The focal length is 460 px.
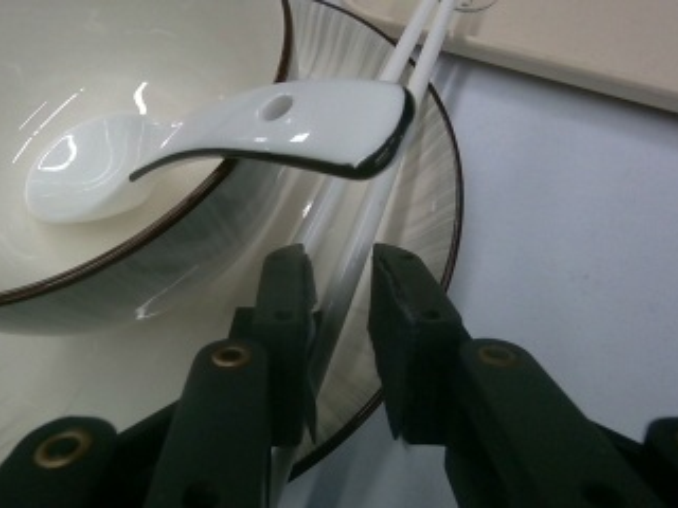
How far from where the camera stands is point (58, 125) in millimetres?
138

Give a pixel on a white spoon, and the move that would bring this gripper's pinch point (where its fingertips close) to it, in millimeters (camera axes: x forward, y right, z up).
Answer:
[217,132], offset (-35, -20, 29)

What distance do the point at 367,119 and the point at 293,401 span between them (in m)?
0.043

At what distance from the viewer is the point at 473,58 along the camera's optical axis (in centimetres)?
18.1

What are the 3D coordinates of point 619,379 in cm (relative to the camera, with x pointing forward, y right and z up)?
(13.2, 7.6, -3.4)

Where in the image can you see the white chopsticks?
(350, 278)

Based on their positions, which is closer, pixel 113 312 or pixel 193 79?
pixel 113 312

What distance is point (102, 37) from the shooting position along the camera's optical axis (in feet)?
0.438

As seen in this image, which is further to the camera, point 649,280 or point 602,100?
point 602,100

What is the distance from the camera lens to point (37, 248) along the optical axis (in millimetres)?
128

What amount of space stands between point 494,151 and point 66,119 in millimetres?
144

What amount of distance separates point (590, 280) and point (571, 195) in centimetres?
3.0

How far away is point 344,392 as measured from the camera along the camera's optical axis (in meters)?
0.114

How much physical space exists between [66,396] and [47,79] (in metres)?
0.098

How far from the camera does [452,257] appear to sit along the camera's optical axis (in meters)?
0.115

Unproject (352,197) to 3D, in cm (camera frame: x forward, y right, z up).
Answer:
(14.8, 0.4, 1.8)

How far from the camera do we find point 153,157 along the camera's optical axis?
0.309 feet

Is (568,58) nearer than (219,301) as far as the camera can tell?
No

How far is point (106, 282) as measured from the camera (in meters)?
0.079
